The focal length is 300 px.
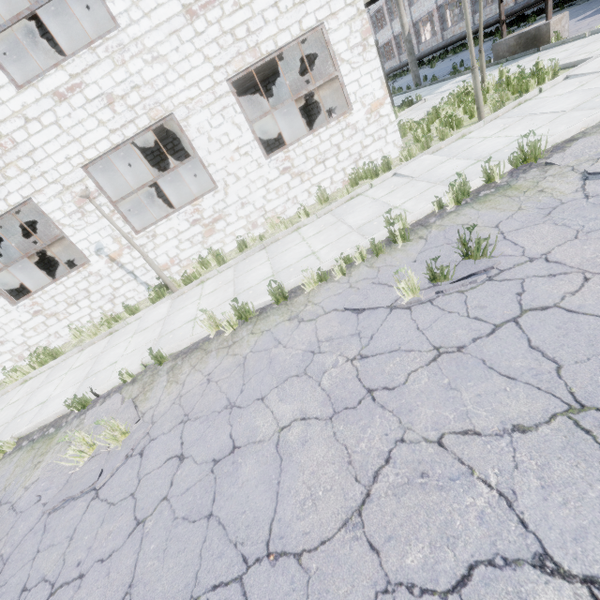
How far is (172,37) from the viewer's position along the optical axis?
7230 millimetres

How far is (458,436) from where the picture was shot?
2.37 m

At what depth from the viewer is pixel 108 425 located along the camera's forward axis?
171 inches

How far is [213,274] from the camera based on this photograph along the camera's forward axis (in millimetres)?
8438

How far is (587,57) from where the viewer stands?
8.00 m

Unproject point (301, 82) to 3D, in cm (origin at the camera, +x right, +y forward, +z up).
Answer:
(7, 1447, 1051)

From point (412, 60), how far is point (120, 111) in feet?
67.0

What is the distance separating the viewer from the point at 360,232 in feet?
20.5

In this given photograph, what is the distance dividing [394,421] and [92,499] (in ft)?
12.5

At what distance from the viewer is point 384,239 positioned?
5.51 meters

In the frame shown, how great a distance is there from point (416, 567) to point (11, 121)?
37.0 feet

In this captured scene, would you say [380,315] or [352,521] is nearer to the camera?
[352,521]

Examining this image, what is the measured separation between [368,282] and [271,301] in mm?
1865

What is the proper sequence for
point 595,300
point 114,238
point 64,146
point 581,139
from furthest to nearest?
point 114,238 > point 64,146 > point 581,139 > point 595,300

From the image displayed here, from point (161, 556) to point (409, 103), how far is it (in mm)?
19210

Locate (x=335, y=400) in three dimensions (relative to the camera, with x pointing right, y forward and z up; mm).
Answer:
(373, 3186, -1070)

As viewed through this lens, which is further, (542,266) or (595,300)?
(542,266)

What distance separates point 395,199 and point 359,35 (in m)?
4.86

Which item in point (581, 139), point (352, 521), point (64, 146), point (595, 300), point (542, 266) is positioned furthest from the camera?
point (64, 146)

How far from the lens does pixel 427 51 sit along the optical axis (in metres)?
30.2

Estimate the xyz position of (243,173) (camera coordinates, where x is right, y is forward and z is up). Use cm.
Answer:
(-167, 886, 372)

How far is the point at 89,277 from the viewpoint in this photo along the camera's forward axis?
367 inches

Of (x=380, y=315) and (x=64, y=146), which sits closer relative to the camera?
(x=380, y=315)
